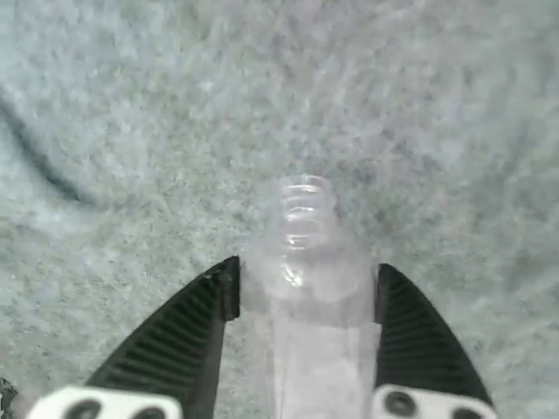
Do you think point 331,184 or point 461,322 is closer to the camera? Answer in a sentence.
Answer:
Point 331,184 is closest.
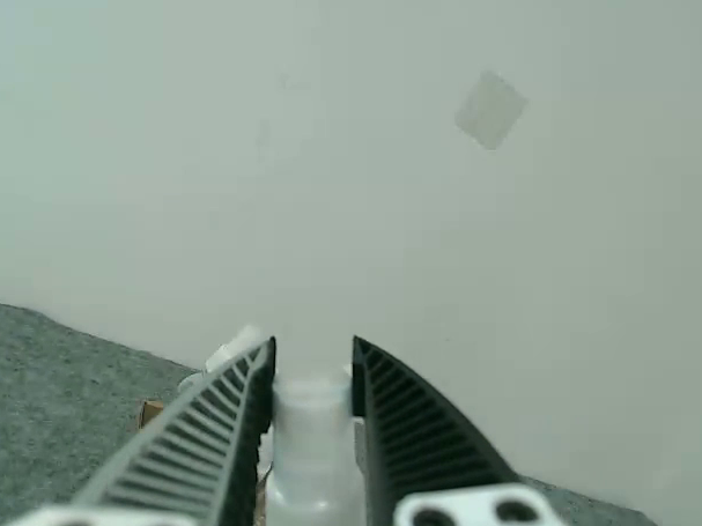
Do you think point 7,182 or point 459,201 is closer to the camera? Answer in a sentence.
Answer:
Point 7,182 is closest.
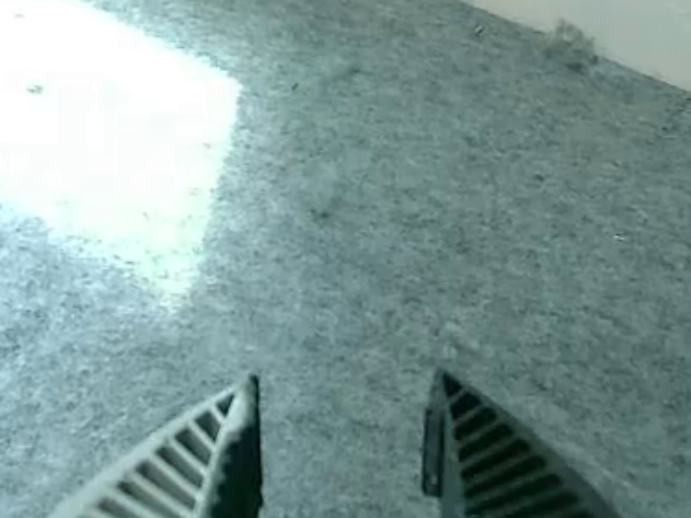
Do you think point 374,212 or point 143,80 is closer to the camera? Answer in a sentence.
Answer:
Point 374,212 is closest.
